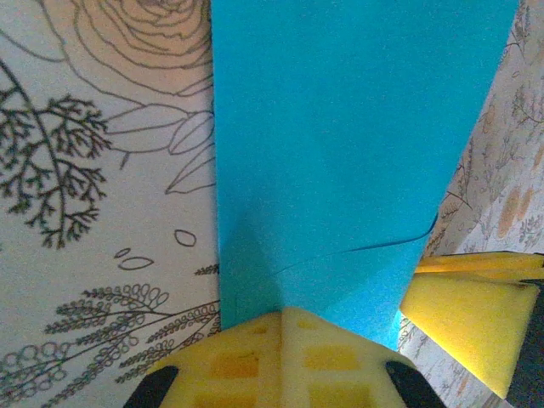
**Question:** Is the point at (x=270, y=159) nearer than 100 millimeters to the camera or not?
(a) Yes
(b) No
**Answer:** (a) Yes

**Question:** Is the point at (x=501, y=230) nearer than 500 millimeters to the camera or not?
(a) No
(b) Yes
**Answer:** (b) Yes

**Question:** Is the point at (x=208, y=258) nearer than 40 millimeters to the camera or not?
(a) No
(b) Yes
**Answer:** (a) No

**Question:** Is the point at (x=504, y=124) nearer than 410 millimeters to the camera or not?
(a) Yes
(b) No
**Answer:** (a) Yes

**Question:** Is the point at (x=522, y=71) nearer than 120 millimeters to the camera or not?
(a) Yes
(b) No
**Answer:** (b) No

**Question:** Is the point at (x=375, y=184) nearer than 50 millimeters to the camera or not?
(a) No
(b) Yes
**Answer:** (a) No

